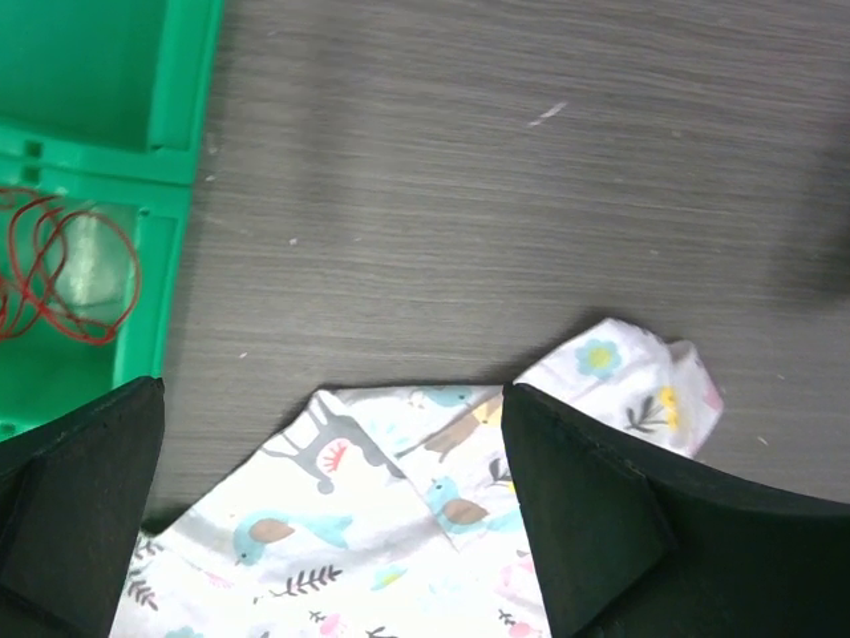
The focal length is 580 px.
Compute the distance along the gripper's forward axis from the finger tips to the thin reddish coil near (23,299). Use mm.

125 mm

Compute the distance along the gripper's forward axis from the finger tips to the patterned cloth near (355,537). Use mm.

51 mm

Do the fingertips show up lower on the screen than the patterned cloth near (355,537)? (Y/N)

N

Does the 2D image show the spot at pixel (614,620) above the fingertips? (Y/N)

N

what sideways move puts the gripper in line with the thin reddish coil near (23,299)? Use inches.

left by 6.6 in

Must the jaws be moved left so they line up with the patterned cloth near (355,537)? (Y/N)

N

